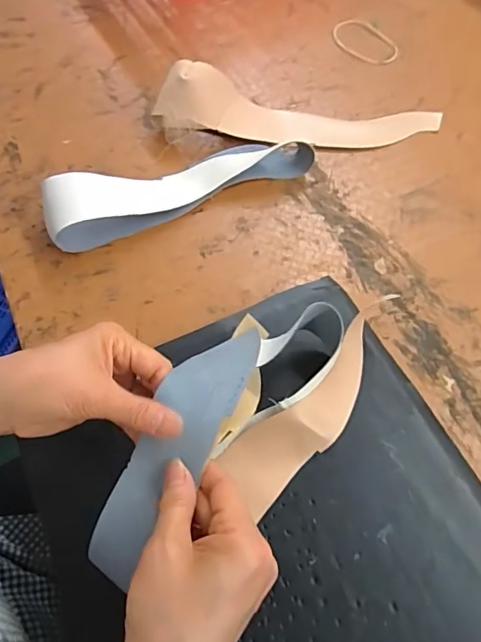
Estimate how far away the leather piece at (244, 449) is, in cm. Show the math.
Edge pixels: (361, 313), (109, 580)
Real size ≈ 25.9 cm
Size in pixels = sqrt((361 - 109)^2 + (580 - 313)^2) = 367 px
Focal length ≈ 480 px
Depth = focal length * real size / size in pixels = 480 * 25.9 / 367 = 33.9 cm
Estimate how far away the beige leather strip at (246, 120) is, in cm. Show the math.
Edge pixels: (157, 94), (440, 124)
Real size ≈ 30.7 cm
Size in pixels = sqrt((440 - 157)^2 + (124 - 94)^2) = 285 px
Depth = focal length * real size / size in pixels = 480 * 30.7 / 285 = 51.7 cm
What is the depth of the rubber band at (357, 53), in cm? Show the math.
Edge pixels: (337, 23), (393, 63)
Real size ≈ 8.5 cm
Size in pixels = sqrt((393 - 337)^2 + (63 - 23)^2) = 69 px
Depth = focal length * real size / size in pixels = 480 * 8.5 / 69 = 59.1 cm
